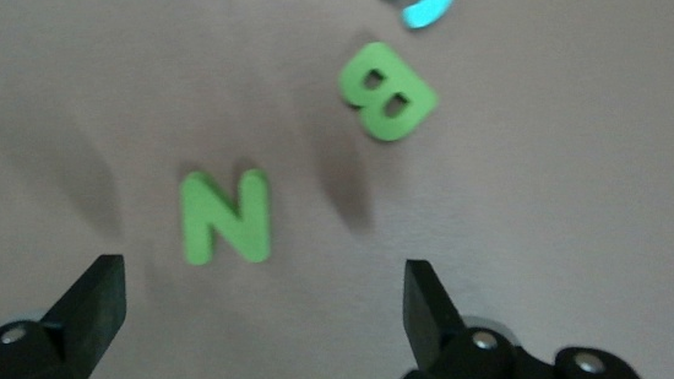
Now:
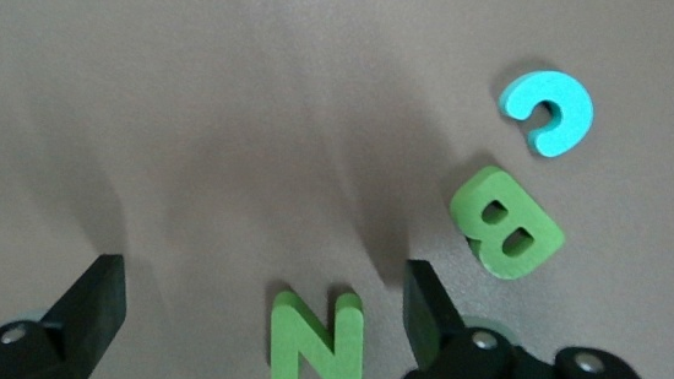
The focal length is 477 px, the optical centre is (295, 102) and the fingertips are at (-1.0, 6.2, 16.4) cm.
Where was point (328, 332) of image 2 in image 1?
[235, 202]
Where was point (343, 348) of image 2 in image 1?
[250, 215]
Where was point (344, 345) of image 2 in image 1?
[250, 212]
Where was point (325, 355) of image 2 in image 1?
[233, 223]
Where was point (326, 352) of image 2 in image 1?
[234, 220]
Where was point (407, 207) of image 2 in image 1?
[301, 86]
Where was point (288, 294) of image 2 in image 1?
[198, 173]
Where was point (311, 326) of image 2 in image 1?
[219, 198]
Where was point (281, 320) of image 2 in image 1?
[190, 194]
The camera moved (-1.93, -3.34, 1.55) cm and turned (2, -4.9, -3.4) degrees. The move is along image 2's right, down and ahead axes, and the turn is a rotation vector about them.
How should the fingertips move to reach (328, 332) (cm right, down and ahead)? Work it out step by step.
Match in image 1: (235, 202)
Lens distortion: small
With the camera's turn undone = (235, 202) rotated by (-2, 4.9, 3.4) degrees = (269, 216)
Shift in y = 216 − 332 = -116 px
Pixels from centre = 216 − 102 = 114 px
Depth = (focal length × move down − pixels from centre × move ahead) ÷ shift = (477 × (-3.34) − 114 × 1.55) ÷ (-116) = (-1593.18 − 176.7) ÷ (-116) = -1769.88 ÷ (-116) = 15.3 cm
Right of the camera = (x − centre x) × depth ÷ focal length = (328 − 295) × 15.3 ÷ 477 = 1.1 cm
Down from the camera = (y − centre y) × depth ÷ focal length = (332 − 102) × 15.3 ÷ 477 = 7.4 cm
From the fingertips = (right, down, depth) − fingertips = (1.1, 7.4, 15.3) − (-1.0, 6.2, 16.4) = (2.1, 1.2, -1.1) cm
Would closing now pinch that exact spot? maybe
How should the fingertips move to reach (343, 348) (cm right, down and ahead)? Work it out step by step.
Match in image 1: (250, 215)
Lens distortion: small
With the camera's turn undone = (250, 215) rotated by (-2, 4.9, 3.4) degrees = (284, 230)
Shift in y = 230 − 348 = -118 px
Pixels from centre = 230 − 102 = 128 px
Depth = (focal length × move down − pixels from centre × move ahead) ÷ shift = (477 × (-3.34) − 128 × 1.55) ÷ (-118) = (-1593.18 − 198.4) ÷ (-118) = -1791.58 ÷ (-118) = 15.2 cm
Right of the camera = (x − centre x) × depth ÷ focal length = (343 − 295) × 15.2 ÷ 477 = 1.5 cm
Down from the camera = (y − centre y) × depth ÷ focal length = (348 − 102) × 15.2 ÷ 477 = 7.8 cm
From the fingertips = (right, down, depth) − fingertips = (1.5, 7.8, 15.2) − (-1.0, 6.2, 16.4) = (2.5, 1.6, -1.2) cm
Would closing now pinch that exact spot? maybe
